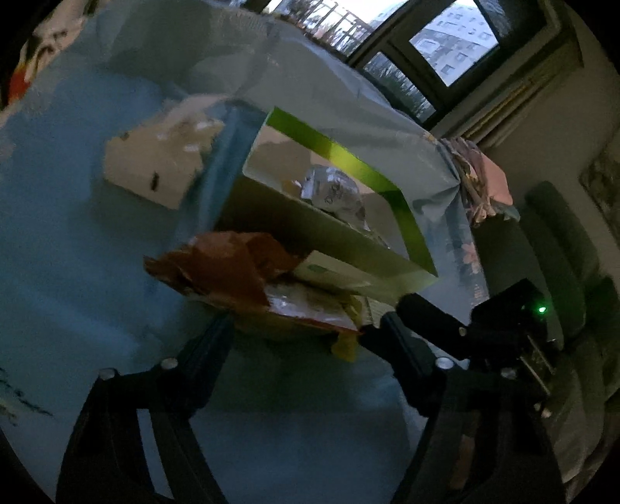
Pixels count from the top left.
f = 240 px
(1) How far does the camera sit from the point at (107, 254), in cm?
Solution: 12.9
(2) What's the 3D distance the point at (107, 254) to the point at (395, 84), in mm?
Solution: 1470
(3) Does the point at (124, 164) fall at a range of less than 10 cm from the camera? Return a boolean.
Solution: False
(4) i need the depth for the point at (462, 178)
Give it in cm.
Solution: 69.1
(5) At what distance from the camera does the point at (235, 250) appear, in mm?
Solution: 135
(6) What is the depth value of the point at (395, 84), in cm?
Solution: 104.7
